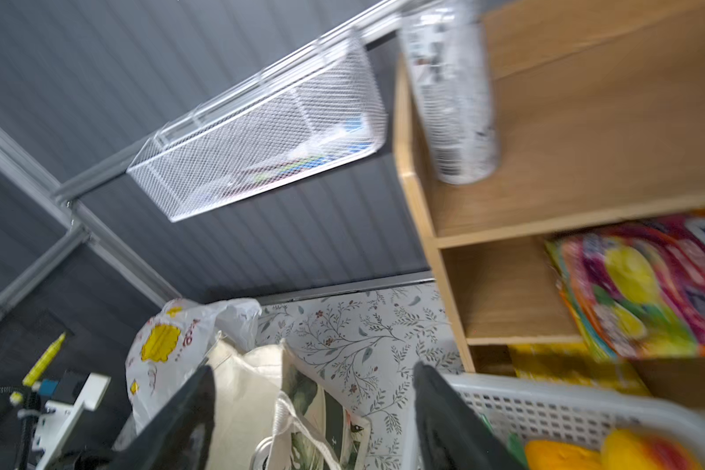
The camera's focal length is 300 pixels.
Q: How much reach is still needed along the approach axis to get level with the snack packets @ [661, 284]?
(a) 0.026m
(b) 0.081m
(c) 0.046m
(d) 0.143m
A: d
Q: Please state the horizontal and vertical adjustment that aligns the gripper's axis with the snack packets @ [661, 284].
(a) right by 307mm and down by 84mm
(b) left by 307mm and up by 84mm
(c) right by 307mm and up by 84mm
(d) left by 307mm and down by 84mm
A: a
